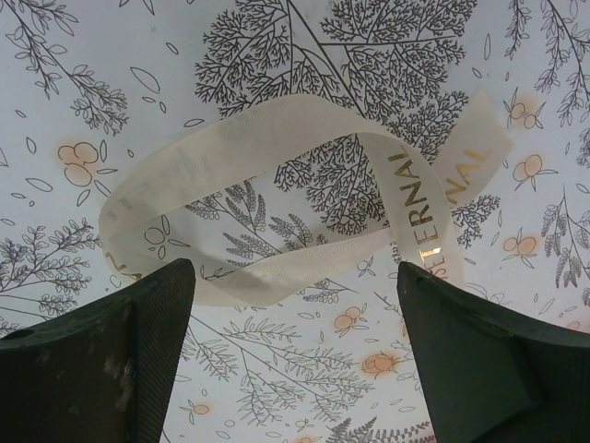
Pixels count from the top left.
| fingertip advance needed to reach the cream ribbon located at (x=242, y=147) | 3.2 cm |
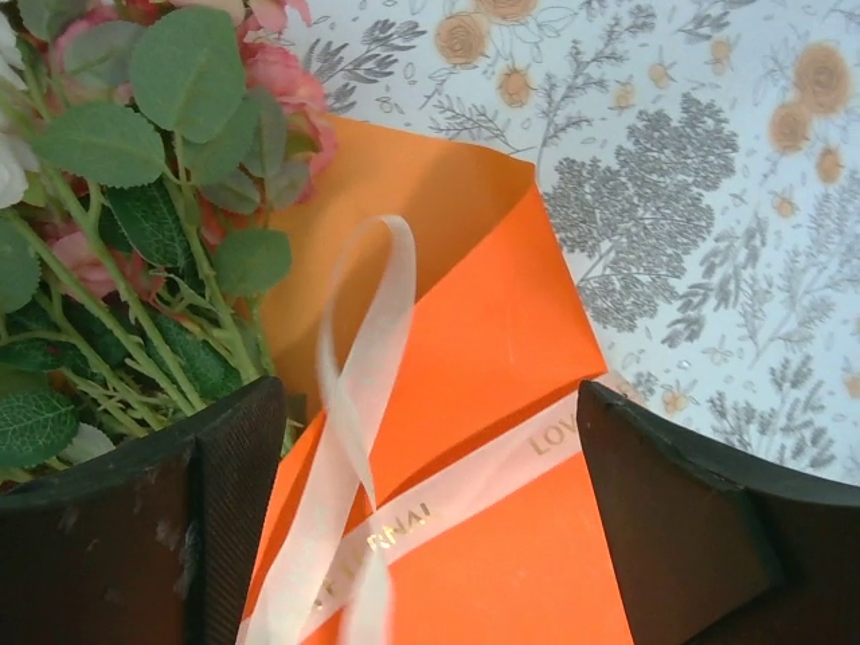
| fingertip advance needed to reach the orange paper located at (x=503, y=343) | 7.3 cm |
